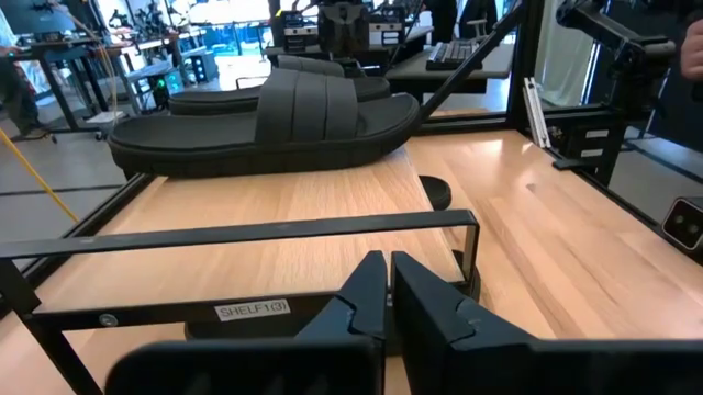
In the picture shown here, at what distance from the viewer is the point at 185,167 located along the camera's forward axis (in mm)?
281

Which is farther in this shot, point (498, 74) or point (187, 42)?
point (187, 42)

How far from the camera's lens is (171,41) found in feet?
12.680

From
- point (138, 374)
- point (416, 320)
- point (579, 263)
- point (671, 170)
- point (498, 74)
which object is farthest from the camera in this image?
point (671, 170)

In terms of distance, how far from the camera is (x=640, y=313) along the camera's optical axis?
0.315 m

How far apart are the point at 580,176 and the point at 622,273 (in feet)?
0.769

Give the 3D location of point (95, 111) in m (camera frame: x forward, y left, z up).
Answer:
(3.595, 2.650, 0.917)

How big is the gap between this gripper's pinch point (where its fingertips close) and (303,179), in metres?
0.174

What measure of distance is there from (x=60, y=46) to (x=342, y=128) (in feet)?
14.110

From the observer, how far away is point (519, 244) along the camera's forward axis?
413mm

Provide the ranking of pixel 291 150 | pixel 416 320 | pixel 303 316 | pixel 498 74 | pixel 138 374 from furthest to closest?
pixel 498 74, pixel 291 150, pixel 303 316, pixel 416 320, pixel 138 374

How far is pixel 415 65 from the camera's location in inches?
41.07

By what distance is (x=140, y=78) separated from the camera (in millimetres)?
3559

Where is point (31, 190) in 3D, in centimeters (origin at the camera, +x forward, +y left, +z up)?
(263.3, 241.8, 8.0)

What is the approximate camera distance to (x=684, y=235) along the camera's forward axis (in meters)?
0.372

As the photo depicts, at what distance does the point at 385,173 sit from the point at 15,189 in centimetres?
351.6

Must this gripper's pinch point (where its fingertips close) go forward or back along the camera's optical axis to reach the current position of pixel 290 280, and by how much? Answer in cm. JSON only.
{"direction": "forward", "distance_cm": 6.3}

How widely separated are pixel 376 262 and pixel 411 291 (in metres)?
0.017

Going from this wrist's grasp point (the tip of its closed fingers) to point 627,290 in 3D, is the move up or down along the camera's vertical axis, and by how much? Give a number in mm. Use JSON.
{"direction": "down", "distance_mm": 67}

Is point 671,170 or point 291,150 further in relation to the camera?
point 671,170

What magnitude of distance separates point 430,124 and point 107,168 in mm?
2969

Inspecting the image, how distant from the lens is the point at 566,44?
3.183 meters

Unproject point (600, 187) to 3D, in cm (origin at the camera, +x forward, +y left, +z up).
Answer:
(51.4, -35.8, 2.0)

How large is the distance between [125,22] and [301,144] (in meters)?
4.526

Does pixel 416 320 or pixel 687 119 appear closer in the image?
pixel 416 320

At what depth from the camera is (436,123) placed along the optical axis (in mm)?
759

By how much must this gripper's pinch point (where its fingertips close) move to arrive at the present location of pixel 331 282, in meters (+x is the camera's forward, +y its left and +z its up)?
(0.060, 0.021, -0.020)
